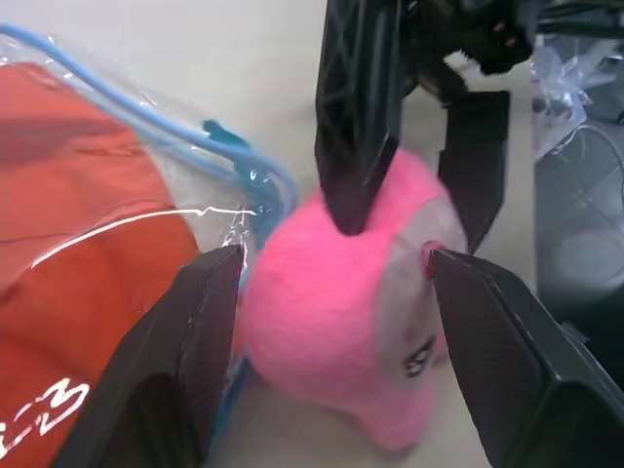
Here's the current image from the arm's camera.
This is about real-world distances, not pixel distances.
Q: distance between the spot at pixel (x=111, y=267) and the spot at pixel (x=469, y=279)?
5 in

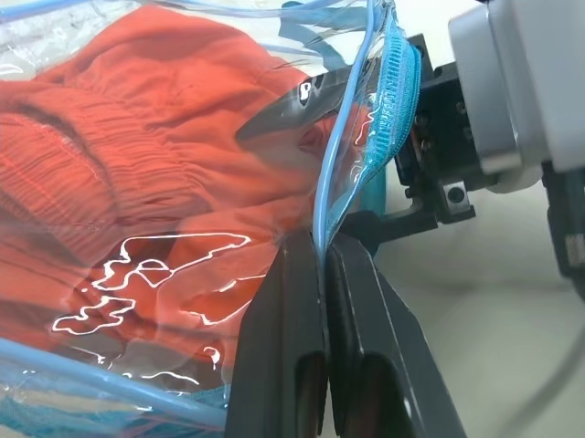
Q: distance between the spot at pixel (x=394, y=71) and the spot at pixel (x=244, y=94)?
3 in

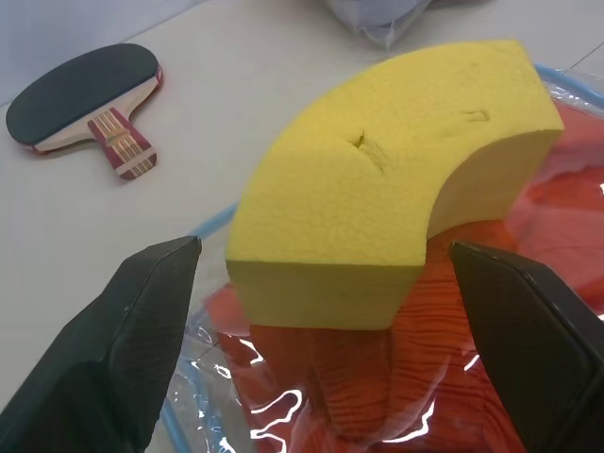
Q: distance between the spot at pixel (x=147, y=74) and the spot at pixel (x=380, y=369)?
11 in

